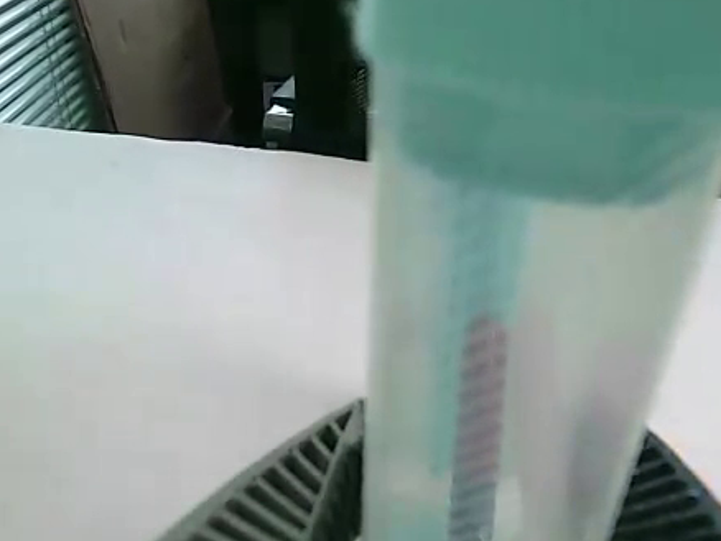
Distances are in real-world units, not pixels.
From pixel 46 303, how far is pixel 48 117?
0.700 m

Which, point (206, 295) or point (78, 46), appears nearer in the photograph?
point (206, 295)

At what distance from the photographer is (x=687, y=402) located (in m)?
0.314

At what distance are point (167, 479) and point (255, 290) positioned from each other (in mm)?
112

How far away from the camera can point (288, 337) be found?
33.6cm

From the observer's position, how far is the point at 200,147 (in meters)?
0.467

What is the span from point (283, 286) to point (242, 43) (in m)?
1.182

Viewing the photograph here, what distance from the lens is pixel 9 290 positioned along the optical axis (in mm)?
354

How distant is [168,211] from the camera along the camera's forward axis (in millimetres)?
411

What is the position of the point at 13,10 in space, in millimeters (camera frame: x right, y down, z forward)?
(-395, -298, 885)

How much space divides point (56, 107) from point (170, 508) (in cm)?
83.6

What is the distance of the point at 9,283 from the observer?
35.7 cm

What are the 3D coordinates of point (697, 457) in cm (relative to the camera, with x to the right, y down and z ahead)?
(13.5, 7.5, 29.0)

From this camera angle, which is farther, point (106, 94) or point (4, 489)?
point (106, 94)

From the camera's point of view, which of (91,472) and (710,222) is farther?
(710,222)

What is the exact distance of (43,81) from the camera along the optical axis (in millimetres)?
948

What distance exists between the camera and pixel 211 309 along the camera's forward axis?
1.144 ft
